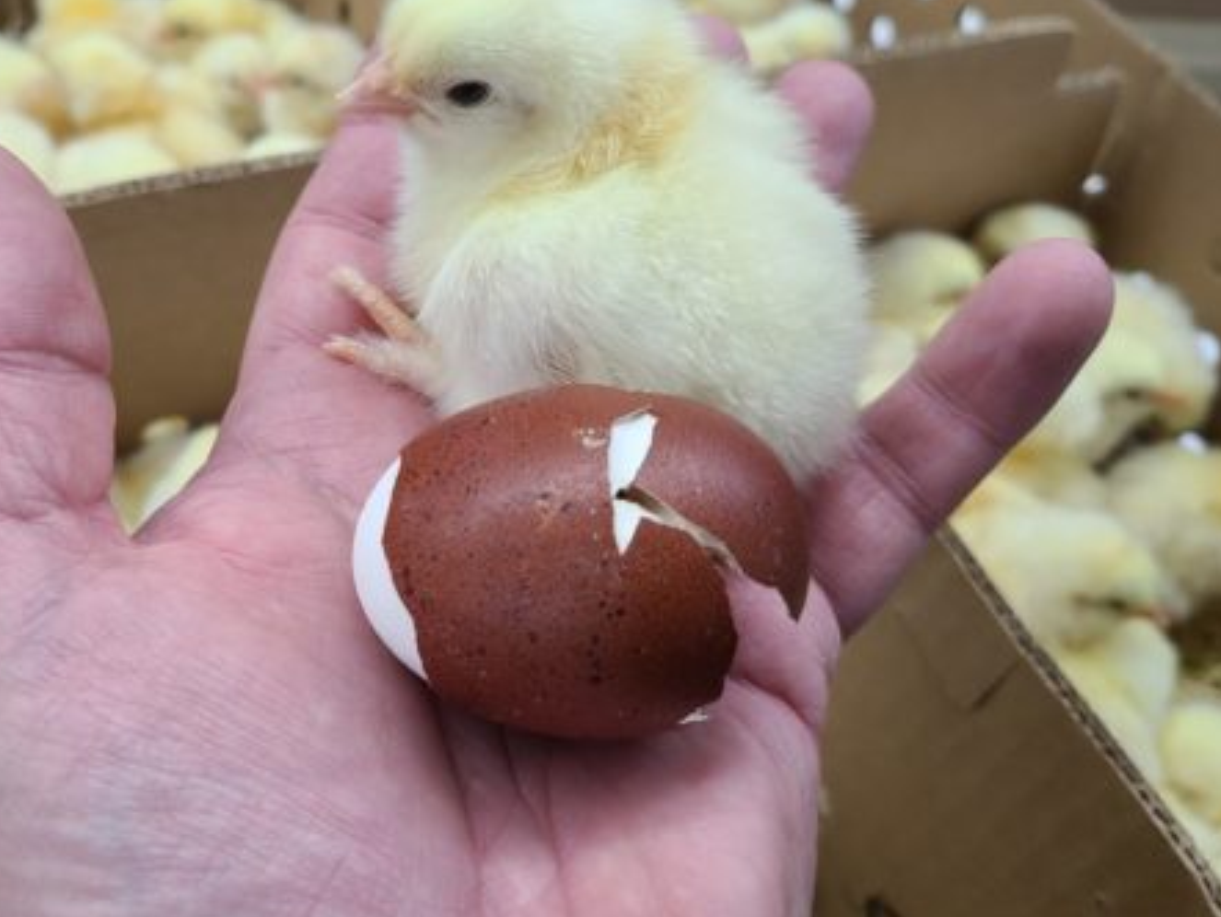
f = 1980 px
Q: To pick up the cracked eggshell at [575, 559], how wide is it across, in mm?
A: 45 mm.
Q: Which is at a greater distance from the camera, the cracked eggshell at [575, 559] or the yellow chick at [606, 205]?
A: The yellow chick.
Q: How wide is the yellow chick at [606, 205], for grasping purposes, in mm?
A: 55 mm.
